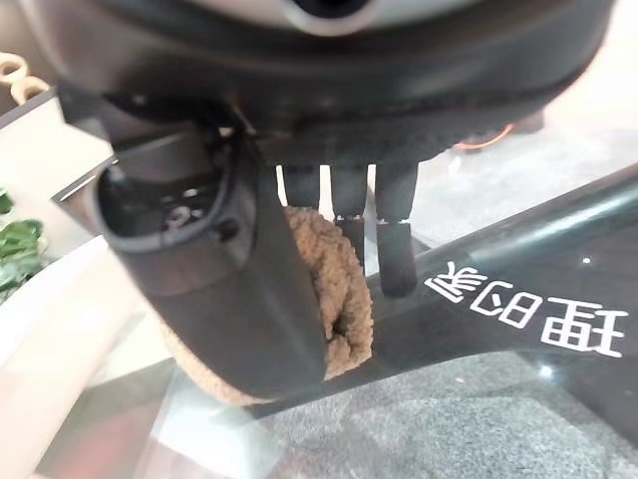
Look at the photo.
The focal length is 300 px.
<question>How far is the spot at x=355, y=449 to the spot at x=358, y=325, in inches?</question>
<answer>It's about 5.3 in.</answer>
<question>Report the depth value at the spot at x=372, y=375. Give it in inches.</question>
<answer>Depth: 6.3 in.</answer>
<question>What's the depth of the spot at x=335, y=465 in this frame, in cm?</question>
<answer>Looks like 18.2 cm.</answer>
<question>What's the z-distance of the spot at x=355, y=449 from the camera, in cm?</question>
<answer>The spot at x=355, y=449 sits about 18.3 cm away.</answer>
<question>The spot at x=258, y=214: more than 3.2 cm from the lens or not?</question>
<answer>Yes</answer>
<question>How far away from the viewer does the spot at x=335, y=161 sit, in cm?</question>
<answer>I'd estimate 7.0 cm.</answer>
